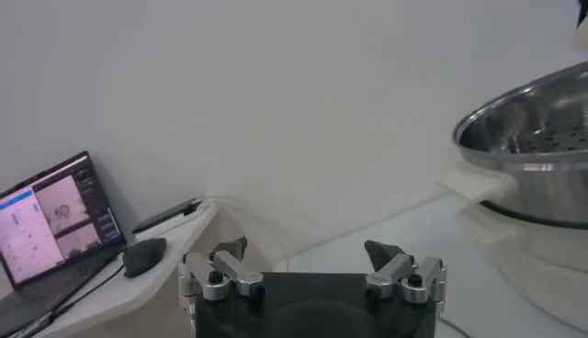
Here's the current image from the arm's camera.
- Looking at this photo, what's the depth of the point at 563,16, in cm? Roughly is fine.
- Looks like 57cm.
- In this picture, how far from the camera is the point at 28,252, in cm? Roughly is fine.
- Its depth is about 78cm.
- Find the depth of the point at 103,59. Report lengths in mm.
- Looks like 676mm.
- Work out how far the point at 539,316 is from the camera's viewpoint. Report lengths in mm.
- It's 366mm away.
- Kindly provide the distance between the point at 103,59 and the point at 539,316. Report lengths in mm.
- They're about 904mm apart.
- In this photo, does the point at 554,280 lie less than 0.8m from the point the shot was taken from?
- Yes
